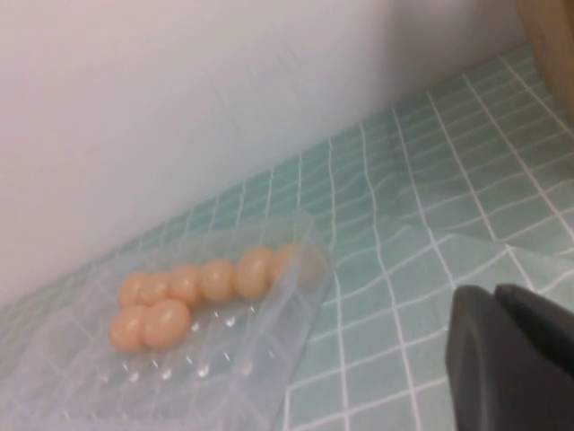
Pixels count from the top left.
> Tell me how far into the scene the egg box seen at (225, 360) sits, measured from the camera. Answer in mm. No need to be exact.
482mm
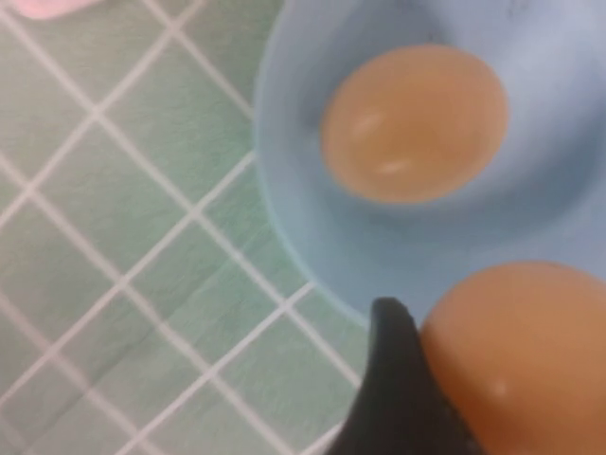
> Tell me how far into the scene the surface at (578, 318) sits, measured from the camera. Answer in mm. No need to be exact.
99mm
